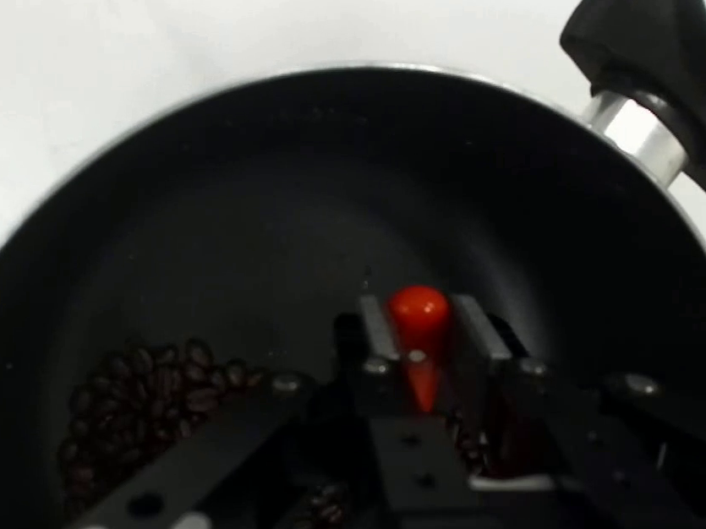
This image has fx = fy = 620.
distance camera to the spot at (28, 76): 9 in.
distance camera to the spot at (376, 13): 10 in.
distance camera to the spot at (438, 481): 4 in.
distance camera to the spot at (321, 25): 10 in.
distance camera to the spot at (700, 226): 12 in.
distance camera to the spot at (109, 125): 9 in.
